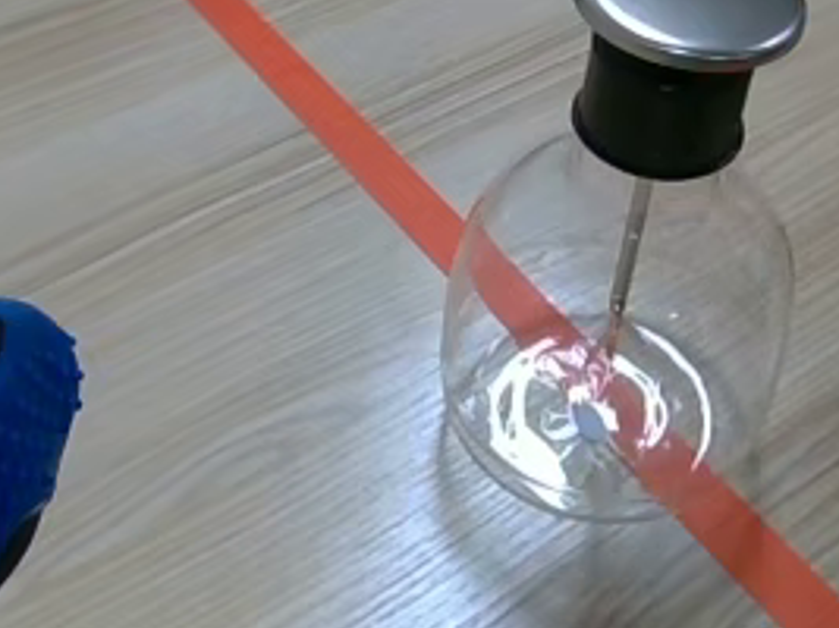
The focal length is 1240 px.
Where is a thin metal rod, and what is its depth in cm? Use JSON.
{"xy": [642, 189], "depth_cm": 28.4}
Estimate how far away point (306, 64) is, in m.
0.48
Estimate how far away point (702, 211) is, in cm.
29.1
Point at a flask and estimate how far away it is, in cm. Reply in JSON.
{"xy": [623, 274], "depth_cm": 29.8}
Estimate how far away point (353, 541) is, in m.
0.35
